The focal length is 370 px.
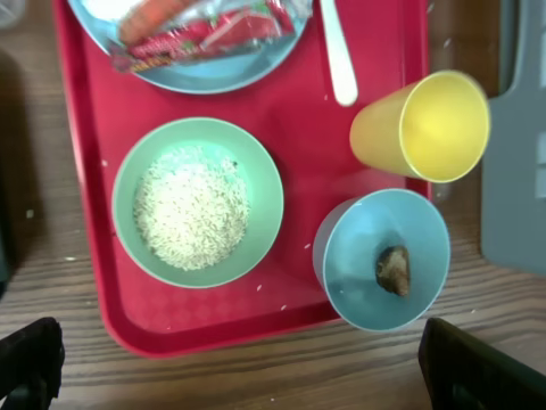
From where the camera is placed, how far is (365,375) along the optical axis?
0.371 metres

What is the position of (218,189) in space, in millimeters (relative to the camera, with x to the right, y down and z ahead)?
(-44, -12, 294)

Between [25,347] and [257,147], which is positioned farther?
[257,147]

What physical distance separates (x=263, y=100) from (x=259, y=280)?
154 millimetres

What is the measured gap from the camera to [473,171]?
38.7 cm

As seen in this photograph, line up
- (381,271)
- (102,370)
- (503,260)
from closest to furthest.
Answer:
(102,370) → (381,271) → (503,260)

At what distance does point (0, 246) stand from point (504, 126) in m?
0.433

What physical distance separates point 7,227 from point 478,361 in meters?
0.290

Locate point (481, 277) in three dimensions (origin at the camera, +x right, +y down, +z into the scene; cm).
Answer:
(21.9, 7.6, 40.4)

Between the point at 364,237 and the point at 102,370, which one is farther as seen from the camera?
the point at 364,237

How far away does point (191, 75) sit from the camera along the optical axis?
28.4 centimetres

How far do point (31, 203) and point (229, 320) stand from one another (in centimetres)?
18.4

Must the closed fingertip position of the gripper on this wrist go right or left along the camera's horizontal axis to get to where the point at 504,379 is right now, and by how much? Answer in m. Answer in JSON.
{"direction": "right", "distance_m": 0.050}

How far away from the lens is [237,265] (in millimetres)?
279

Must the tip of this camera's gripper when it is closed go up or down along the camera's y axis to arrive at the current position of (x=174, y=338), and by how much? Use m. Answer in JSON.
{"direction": "down", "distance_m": 0.077}

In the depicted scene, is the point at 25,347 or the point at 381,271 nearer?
the point at 25,347

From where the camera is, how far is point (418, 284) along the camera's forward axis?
1.106 ft

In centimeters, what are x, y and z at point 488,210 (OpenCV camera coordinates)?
(21.8, 0.5, 39.1)

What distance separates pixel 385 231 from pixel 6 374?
1.063 ft

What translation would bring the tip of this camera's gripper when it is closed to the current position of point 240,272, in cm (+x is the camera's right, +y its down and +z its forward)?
(-1.6, 1.6, 17.7)

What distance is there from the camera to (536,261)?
1.170 ft

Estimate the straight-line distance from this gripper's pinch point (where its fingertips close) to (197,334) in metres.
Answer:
0.230

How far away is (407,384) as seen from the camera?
1.276 ft

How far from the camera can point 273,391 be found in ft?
1.122

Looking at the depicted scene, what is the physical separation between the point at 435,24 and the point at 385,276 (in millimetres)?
238

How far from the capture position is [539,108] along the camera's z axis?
1.102 ft

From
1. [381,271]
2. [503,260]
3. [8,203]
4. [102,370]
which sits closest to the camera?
[8,203]
